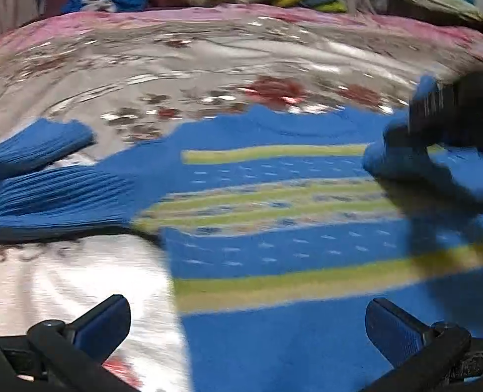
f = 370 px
camera to the shiny floral bedspread seen at (x=196, y=68) longer than camera to the small blue knit sweater seen at (x=295, y=247)? Return a boolean.
true
how much behind the sleeve seen at (x=444, y=173) is the surface at (x=346, y=77)
Tell me briefly.
Just about 26.2 centimeters.
The surface at (x=184, y=70) — depth? Tell me briefly.
It's roughly 55.2 centimeters from the lens.
Depth of the surface at (x=363, y=231) from the viewer? Tell me briefly.
About 25.7 centimeters from the camera.
